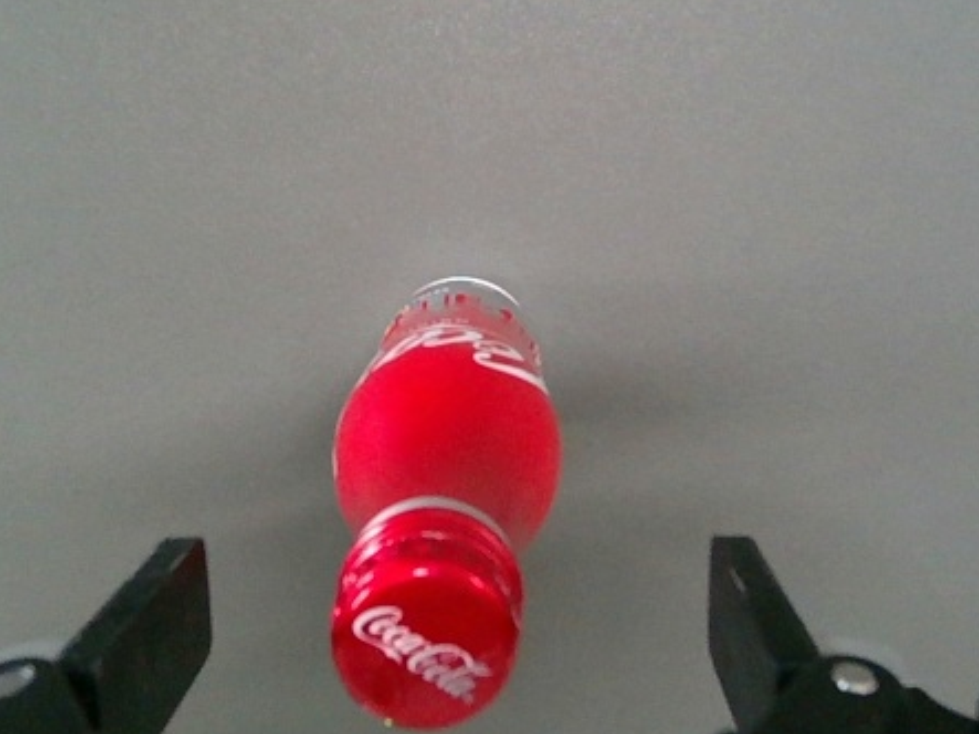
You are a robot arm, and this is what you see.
Operator: Which one, up or down in the camera frame, makes the tool point straight at the bottle?
Robot: up
Operator: How far apart are the jaw tips and the red cap?
Robot: about 4.4 centimeters
